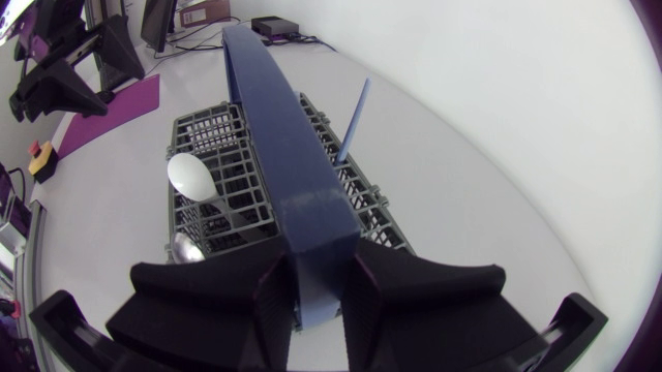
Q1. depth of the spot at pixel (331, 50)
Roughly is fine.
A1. 721 mm.

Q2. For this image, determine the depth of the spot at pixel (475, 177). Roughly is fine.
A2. 368 mm.

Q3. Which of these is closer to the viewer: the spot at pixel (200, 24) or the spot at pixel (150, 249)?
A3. The spot at pixel (150, 249).

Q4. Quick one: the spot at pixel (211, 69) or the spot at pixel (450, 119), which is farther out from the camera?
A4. The spot at pixel (211, 69).

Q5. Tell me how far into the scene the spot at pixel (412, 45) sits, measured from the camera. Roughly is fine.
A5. 483 mm.

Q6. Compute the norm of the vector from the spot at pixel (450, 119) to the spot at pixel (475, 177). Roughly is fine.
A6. 175 mm.

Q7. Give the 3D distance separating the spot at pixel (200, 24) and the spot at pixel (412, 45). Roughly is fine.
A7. 1855 mm.

